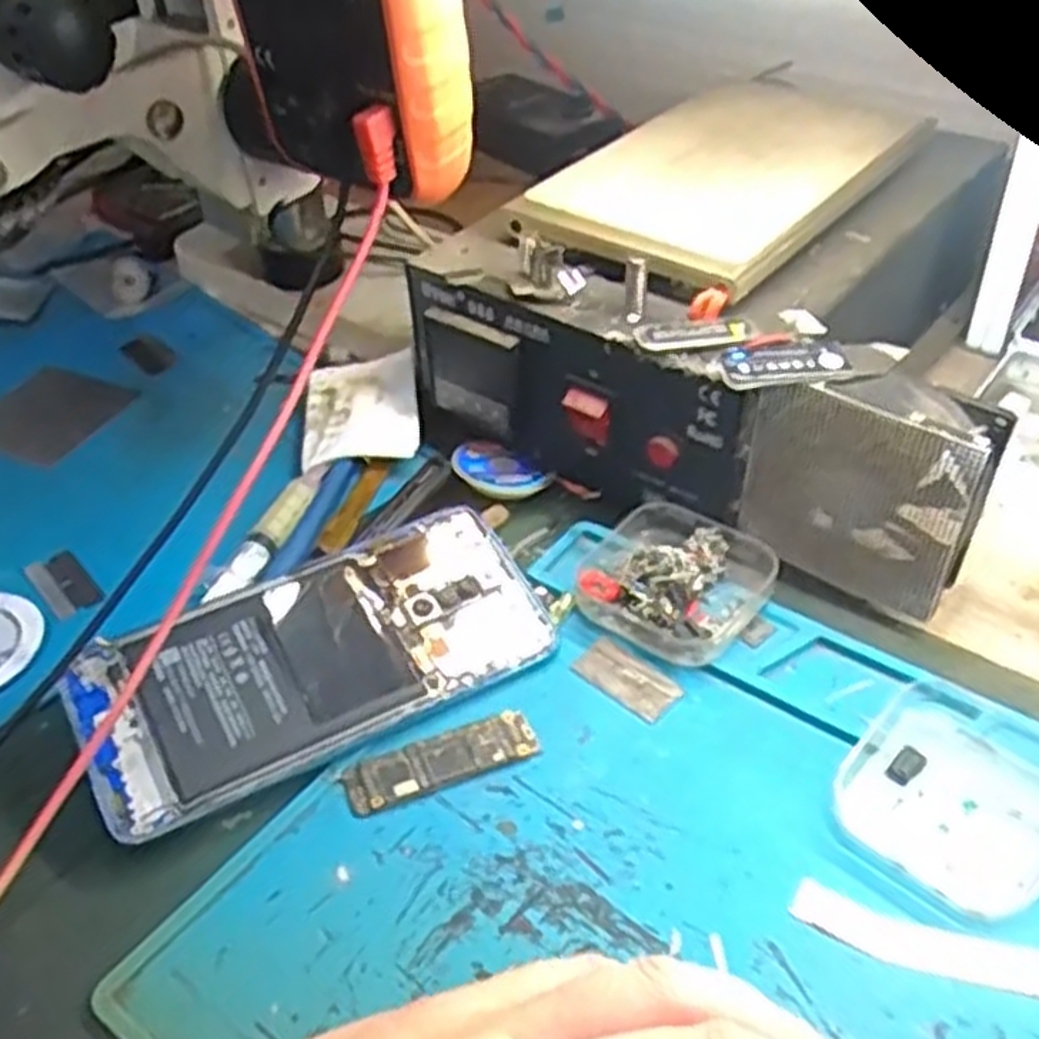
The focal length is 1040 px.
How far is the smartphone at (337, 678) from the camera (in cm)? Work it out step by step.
Edges: (87, 773), (526, 577)
True span across the line of sight ≈ 17.1 cm
Apparent span = √((526 − 87)² + (773 − 577)²) = 481 px
Distance = focal length × true span / apparent span = 1040 × 17.1 / 481 = 37.0 cm
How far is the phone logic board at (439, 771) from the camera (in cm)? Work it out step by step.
Edges: (346, 795), (532, 728)
True span across the line of sight ≈ 6.7 cm
Apparent span = √((532 − 346)² + (795 − 728)²) = 198 px
Distance = focal length × true span / apparent span = 1040 × 6.7 / 198 = 35.2 cm
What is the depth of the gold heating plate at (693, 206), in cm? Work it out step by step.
Edges: (506, 208), (933, 124)
True span across the line of sight ≈ 19.2 cm
Apparent span = √((933 − 506)² + (208 − 124)²) = 435 px
Distance = focal length × true span / apparent span = 1040 × 19.2 / 435 = 45.9 cm
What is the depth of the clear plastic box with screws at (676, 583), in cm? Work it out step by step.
Edges: (602, 541), (751, 622)
True span across the line of sight ≈ 6.5 cm
Apparent span = √((751 − 602)² + (622 − 541)²) = 170 px
Distance = focal length × true span / apparent span = 1040 × 6.5 / 170 = 39.8 cm
